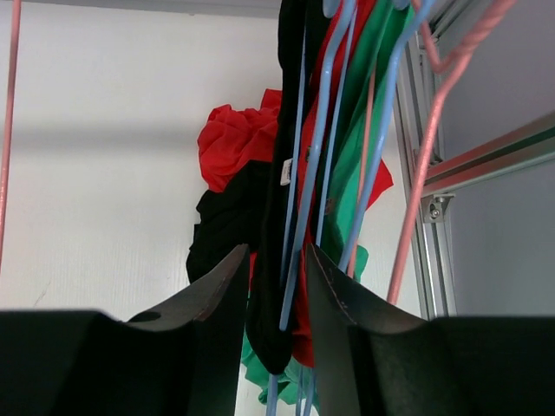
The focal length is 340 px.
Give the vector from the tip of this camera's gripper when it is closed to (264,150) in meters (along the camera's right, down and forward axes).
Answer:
(-0.020, -0.108, 0.343)

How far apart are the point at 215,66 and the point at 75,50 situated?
0.226 metres

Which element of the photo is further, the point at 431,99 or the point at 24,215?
the point at 431,99

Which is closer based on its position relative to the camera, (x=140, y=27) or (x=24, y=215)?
(x=24, y=215)

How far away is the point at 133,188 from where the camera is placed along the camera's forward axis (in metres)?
0.523

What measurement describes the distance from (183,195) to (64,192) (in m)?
0.178

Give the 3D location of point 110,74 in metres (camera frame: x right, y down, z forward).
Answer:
(-0.272, -0.224, 0.543)

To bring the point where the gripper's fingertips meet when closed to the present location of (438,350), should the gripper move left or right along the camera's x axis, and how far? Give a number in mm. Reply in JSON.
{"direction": "right", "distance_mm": 16}

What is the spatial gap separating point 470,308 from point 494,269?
85 millimetres

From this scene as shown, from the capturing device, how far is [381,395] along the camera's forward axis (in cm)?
4.5

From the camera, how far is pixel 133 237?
51.4cm

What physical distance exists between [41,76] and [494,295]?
29.85 inches

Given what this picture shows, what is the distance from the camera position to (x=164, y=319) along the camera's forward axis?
71mm

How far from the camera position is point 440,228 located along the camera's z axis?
532mm

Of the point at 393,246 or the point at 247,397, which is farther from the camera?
the point at 393,246

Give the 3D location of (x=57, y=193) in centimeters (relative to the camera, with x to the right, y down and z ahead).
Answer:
(-33.6, -2.8, 51.0)

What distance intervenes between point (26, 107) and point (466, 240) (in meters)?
0.715

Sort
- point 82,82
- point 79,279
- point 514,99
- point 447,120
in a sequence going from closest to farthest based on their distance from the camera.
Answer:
point 514,99, point 79,279, point 82,82, point 447,120

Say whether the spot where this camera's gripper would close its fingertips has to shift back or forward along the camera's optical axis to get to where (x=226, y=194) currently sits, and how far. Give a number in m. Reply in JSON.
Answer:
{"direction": "forward", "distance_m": 0.311}

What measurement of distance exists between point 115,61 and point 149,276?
1.160ft

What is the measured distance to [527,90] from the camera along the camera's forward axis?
439 millimetres

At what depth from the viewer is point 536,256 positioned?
401 mm

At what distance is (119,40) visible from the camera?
1.812 ft

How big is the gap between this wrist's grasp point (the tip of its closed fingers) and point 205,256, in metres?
0.348

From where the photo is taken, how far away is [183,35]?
56.5 cm

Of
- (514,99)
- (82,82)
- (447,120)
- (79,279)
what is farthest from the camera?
(447,120)

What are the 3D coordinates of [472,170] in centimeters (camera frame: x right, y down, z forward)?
(23.5, -5.1, 40.7)
